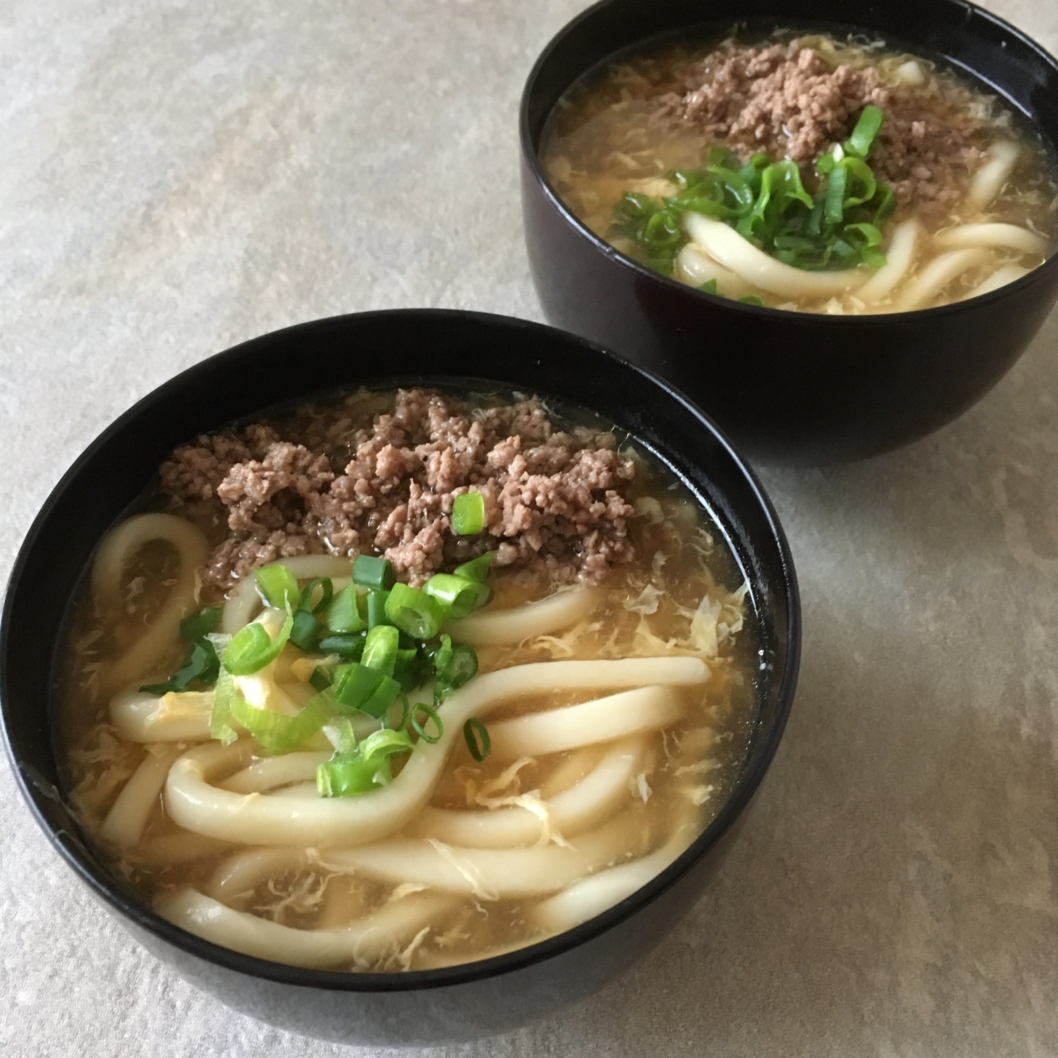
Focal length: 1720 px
Operator: 9 cm of clearance, enough for the brown broth @ (609, 631)? True or false?
Robot: false
Operator: Camera-to-green onion pile @ (350, 664) range?
Robot: about 30.3 cm
Operator: What's the real length of the chopped green onion @ (770, 207), longest dimension?
Robot: about 6.3 cm
Operator: Length of the green onion pile @ (350, 664)?
Robot: about 6.3 cm
Operator: What's the distance from my viewpoint to the chopped green onion @ (770, 207)?
Robot: about 38.3 cm
